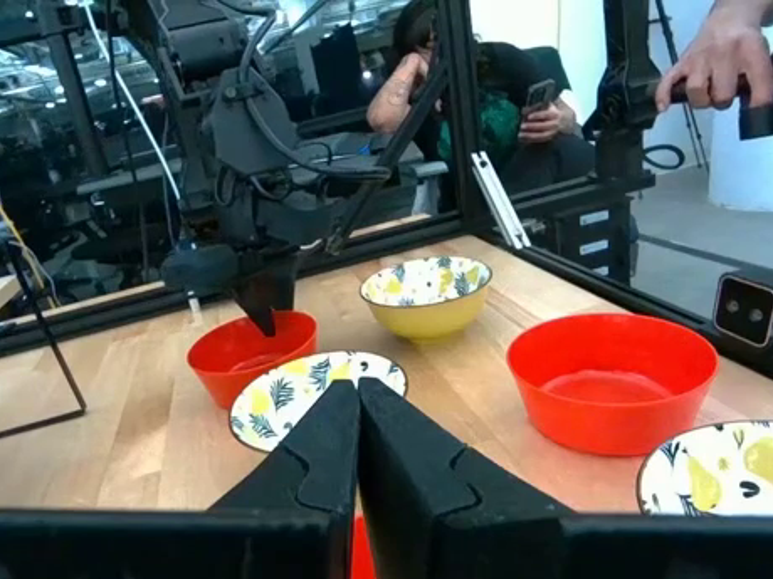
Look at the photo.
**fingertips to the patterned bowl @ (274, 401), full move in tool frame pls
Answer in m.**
Shift 0.035 m left, 0.146 m down and 0.256 m forward.

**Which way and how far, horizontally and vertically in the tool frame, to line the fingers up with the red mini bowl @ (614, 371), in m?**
The sideways and vertical offset from the gripper's axis to the red mini bowl @ (614, 371) is 0.213 m right and 0.123 m down.

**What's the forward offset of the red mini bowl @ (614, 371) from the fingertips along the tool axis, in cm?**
Estimated 25.9 cm.

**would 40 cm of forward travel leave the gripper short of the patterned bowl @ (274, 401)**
Nope.

